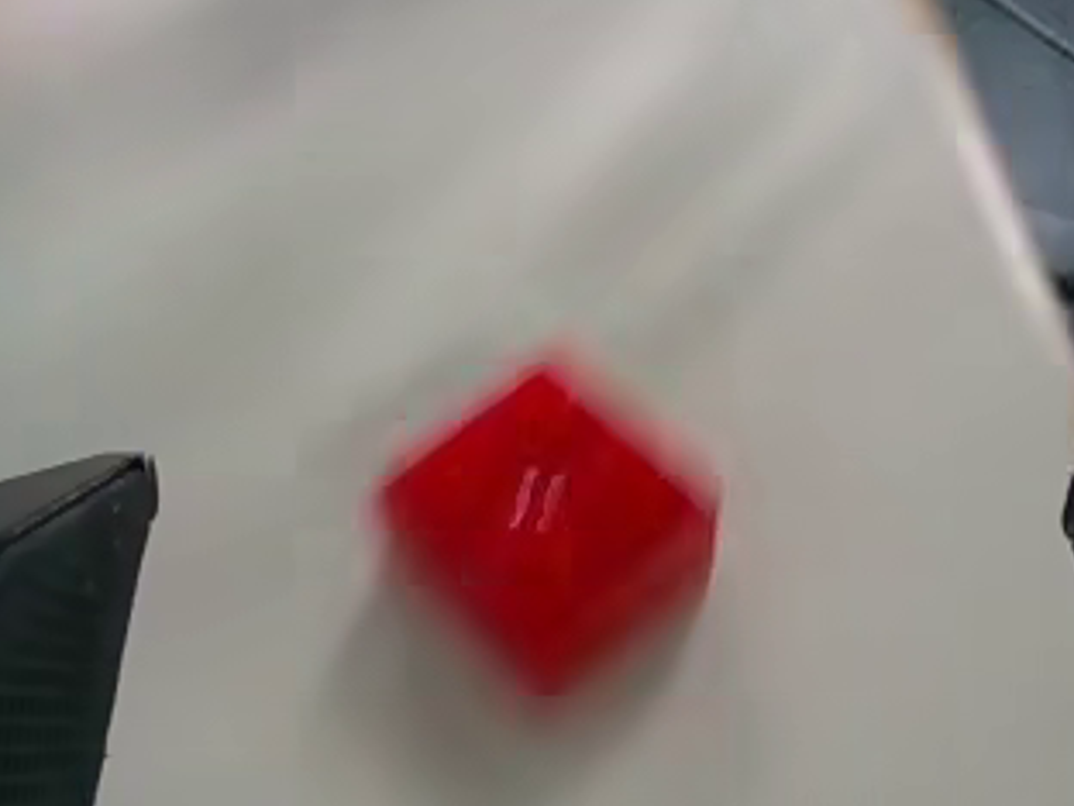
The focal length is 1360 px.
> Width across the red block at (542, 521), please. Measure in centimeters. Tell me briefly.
Somewhere near 3.6 cm.
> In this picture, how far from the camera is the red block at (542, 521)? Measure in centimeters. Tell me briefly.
Around 17.5 cm.
